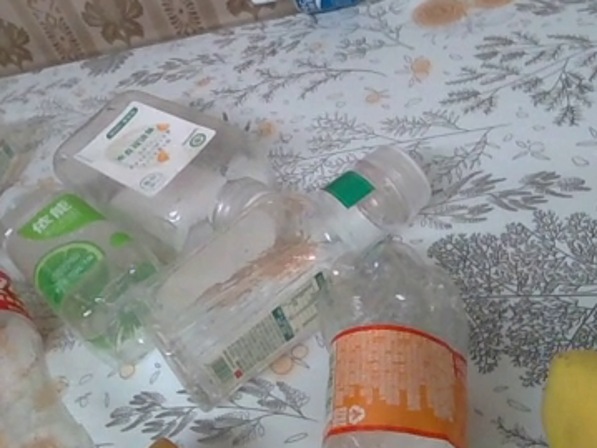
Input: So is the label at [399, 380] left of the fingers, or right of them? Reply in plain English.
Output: Right, no doubt.
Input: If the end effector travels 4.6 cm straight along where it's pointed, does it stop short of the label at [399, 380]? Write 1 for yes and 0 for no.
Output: 1
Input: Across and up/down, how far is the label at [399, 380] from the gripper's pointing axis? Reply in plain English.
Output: The gripper should go 6.8 cm to the right and 11.0 cm down.
